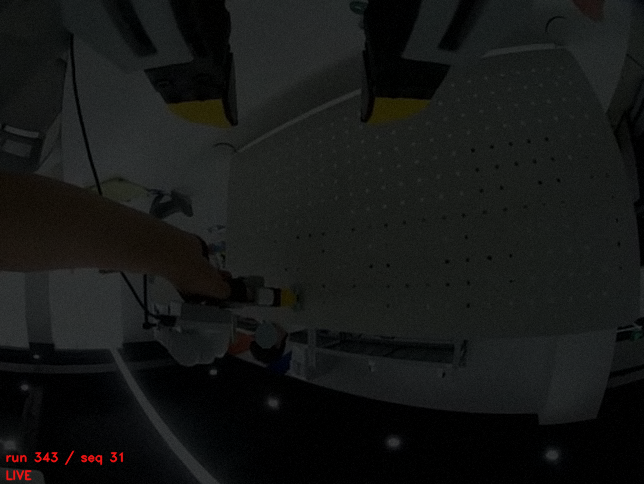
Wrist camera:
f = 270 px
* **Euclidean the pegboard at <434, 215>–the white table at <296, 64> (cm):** 27.9
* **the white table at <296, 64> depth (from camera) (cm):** 31.8
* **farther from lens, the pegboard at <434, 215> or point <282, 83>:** point <282, 83>
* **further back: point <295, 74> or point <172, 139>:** point <172, 139>
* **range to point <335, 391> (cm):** 317.4
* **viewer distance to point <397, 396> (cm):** 264.2
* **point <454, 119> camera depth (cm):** 28.6
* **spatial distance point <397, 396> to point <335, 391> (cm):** 91.6
